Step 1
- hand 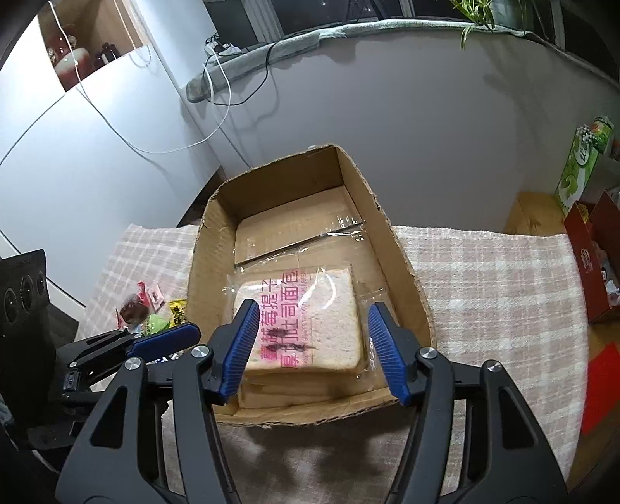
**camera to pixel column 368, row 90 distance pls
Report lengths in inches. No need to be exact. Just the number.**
18

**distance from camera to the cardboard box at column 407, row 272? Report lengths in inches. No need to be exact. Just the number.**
6

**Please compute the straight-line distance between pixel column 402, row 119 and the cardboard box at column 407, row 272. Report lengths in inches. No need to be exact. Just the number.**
19

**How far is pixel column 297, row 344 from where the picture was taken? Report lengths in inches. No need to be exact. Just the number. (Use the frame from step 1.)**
6

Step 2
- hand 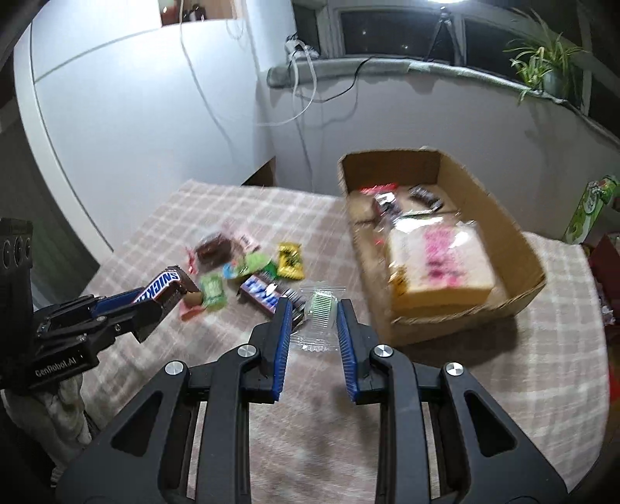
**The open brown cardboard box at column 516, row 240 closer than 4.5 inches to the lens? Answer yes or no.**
no

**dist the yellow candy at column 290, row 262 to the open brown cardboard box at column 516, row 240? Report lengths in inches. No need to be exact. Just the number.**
10

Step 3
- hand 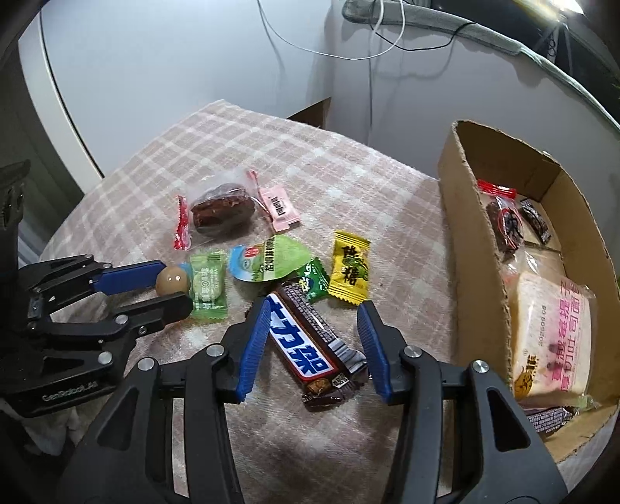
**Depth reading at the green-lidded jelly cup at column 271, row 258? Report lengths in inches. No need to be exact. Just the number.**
6

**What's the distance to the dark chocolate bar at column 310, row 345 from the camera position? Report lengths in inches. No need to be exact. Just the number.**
4

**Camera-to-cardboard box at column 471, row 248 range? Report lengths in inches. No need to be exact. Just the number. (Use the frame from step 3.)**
5

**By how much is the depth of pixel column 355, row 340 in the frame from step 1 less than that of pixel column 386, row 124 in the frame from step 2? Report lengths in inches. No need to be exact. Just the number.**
17

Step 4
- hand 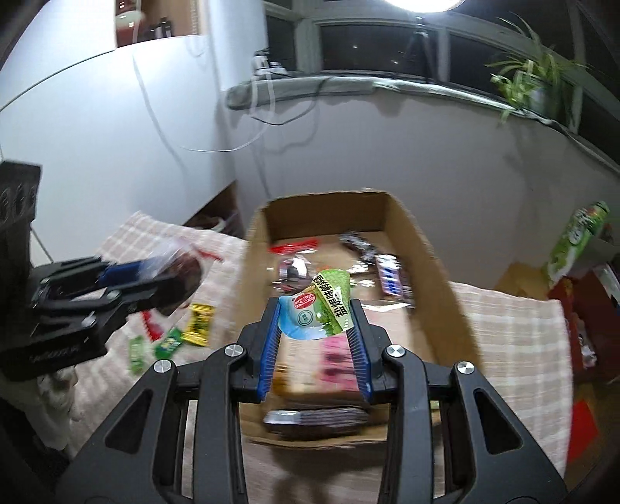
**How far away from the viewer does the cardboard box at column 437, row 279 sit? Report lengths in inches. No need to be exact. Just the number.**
8

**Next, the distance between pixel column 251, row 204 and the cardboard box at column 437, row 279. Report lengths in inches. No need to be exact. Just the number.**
29

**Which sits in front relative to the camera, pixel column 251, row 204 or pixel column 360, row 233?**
pixel column 360, row 233

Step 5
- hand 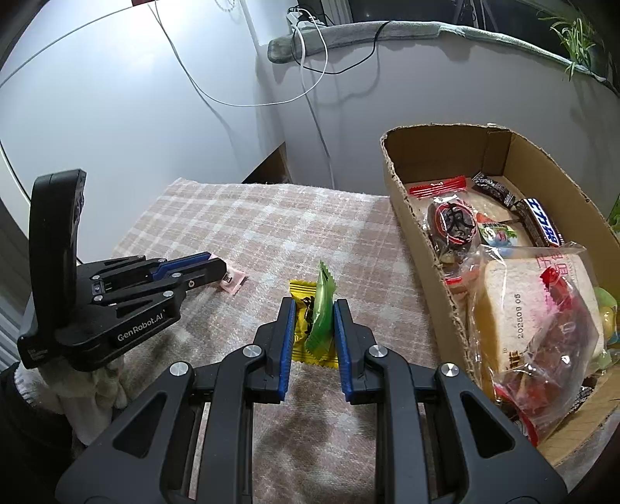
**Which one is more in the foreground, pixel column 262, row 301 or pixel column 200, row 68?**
pixel column 262, row 301

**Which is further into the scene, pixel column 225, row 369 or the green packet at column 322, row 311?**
green packet at column 322, row 311

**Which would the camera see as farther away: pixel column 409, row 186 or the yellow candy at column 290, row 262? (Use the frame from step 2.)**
pixel column 409, row 186

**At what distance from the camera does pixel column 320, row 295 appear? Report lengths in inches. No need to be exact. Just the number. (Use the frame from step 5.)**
4

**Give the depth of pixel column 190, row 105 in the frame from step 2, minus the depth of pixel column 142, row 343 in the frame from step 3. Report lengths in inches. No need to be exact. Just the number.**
13

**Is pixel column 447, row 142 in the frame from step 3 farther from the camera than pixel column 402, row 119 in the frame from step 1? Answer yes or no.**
no

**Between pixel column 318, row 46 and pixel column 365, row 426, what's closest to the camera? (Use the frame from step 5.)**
pixel column 365, row 426

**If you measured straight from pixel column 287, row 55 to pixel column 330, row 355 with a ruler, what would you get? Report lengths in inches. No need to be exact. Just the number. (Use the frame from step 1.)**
23

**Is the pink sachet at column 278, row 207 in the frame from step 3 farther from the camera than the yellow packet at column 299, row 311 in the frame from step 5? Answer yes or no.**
yes

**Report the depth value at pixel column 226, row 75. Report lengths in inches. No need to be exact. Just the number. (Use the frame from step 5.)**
17

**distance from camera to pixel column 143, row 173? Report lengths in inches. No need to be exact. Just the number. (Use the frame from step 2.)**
15

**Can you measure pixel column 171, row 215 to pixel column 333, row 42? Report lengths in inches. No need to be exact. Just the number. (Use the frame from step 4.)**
47

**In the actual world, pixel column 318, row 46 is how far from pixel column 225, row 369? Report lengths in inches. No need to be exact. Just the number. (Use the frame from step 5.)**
24

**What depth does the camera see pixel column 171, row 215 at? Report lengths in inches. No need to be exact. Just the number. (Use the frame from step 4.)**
22

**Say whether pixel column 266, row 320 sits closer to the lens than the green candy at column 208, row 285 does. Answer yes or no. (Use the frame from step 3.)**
yes

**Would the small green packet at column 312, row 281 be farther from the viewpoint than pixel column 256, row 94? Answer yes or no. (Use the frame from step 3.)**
no

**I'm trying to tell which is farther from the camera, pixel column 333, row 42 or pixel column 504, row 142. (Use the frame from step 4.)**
pixel column 333, row 42

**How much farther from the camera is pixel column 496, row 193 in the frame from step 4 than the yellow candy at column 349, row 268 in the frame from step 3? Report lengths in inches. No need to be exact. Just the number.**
13

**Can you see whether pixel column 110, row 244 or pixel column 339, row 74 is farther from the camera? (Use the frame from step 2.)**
pixel column 339, row 74

